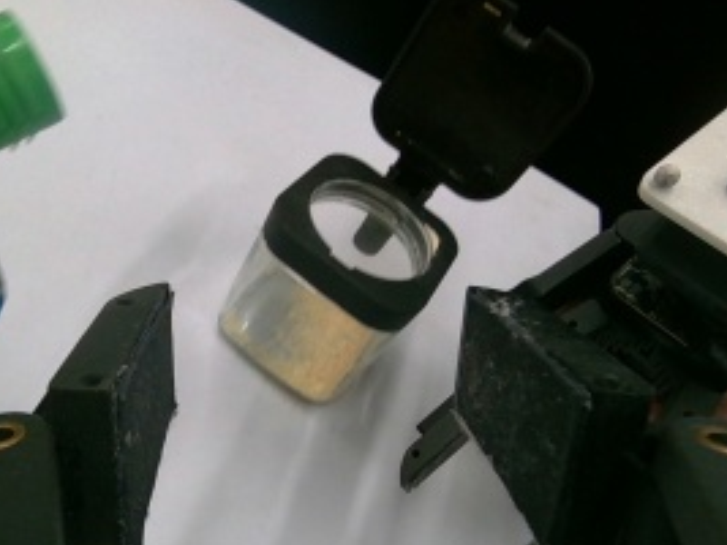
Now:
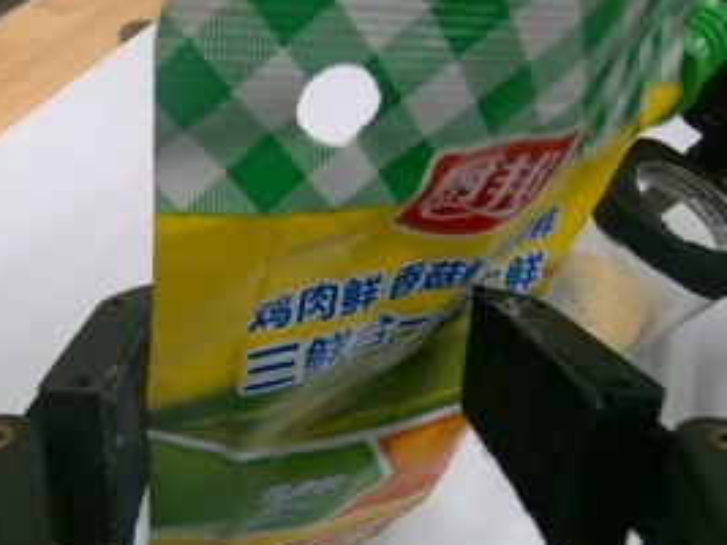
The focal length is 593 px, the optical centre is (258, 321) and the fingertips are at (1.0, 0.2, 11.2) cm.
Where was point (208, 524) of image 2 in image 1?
out of view
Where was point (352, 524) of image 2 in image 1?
out of view
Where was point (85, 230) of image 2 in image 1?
out of view
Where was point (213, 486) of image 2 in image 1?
out of view
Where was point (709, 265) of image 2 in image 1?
[369, 295]
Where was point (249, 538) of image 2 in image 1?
out of view
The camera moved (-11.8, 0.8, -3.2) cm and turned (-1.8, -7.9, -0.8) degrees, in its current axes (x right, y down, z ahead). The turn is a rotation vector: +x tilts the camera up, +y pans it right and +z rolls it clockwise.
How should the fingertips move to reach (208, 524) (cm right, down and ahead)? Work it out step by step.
Same point in image 1: out of view, so can't triangulate
Depth ~ 13.7 cm
Right of the camera = (x - centre x) * depth / focal length = (208 - 258) * 13.7 / 593 = -1.2 cm
Down from the camera = (y - centre y) * depth / focal length = (524 - 321) * 13.7 / 593 = 4.7 cm
Offset = (right, down, depth) - fingertips = (-1.2, 4.7, 13.7) - (1.0, 0.2, 11.2) = (-2.2, 4.5, 2.5) cm
Would the fingertips close on that exact spot? no
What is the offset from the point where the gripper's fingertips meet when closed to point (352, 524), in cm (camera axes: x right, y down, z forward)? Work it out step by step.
Same point in image 1: out of view, so can't triangulate
Depth ~ 16.6 cm
Right of the camera = (x - centre x) * depth / focal length = (352 - 258) * 16.6 / 593 = 2.6 cm
Down from the camera = (y - centre y) * depth / focal length = (524 - 321) * 16.6 / 593 = 5.7 cm
Offset = (right, down, depth) - fingertips = (2.6, 5.7, 16.6) - (1.0, 0.2, 11.2) = (1.6, 5.5, 5.4) cm
Would the fingertips close on that exact spot? no
